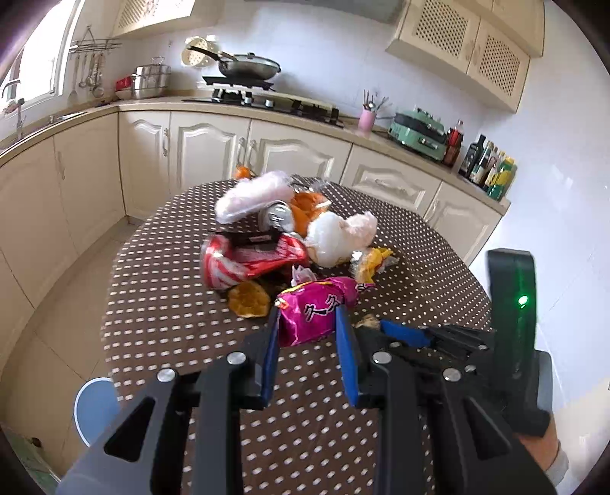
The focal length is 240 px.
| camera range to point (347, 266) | 29.8 centimeters. |
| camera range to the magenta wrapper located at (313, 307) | 13.0 centimeters. |
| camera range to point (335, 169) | 90.9 centimeters. |
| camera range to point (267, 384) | 7.1 centimeters. |
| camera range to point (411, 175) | 87.0 centimeters. |
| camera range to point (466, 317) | 28.2 centimeters. |
